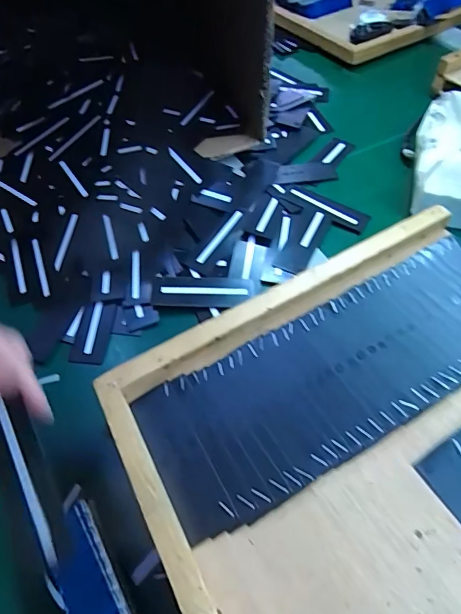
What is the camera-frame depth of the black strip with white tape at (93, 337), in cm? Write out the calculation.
Edge pixels: (103, 302), (84, 364)
Actual size across the line of sight ≈ 5.7 cm
Size in the image = √((103 - 84)² + (364 - 302)²) = 65 px
Focal length ≈ 430 px
Distance from the camera = focal length × actual size / size in the image = 430 × 5.7 / 65 = 37.7 cm
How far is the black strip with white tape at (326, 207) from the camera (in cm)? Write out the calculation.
Edge pixels: (284, 190), (365, 227)
Actual size across the line of sight ≈ 9.4 cm
Size in the image = √((365 - 284)² + (227 - 190)²) = 89 px
Distance from the camera = focal length × actual size / size in the image = 430 × 9.4 / 89 = 45.4 cm
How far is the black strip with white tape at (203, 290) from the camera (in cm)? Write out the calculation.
Edge pixels: (152, 291), (256, 292)
Actual size across the line of sight ≈ 9.3 cm
Size in the image = √((256 - 152)² + (292 - 291)²) = 104 px
Distance from the camera = focal length × actual size / size in the image = 430 × 9.3 / 104 = 38.5 cm
